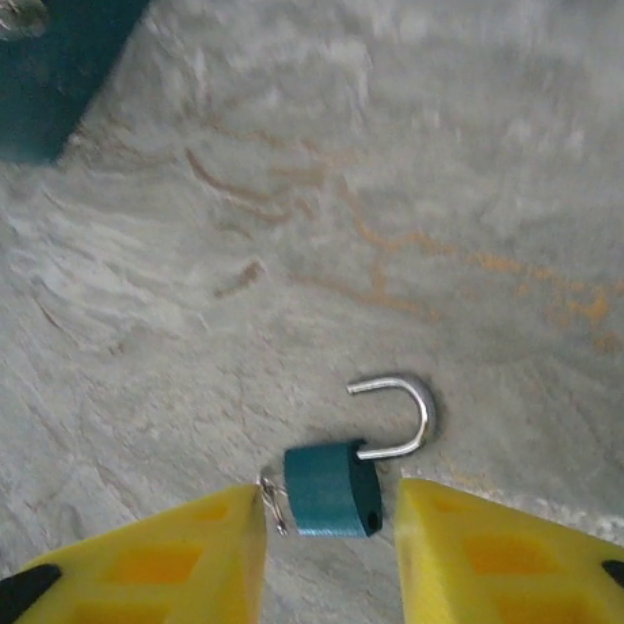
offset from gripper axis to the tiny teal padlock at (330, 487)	right 0.1 centimetres and down 2.8 centimetres
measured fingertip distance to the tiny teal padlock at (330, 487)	4.4 centimetres
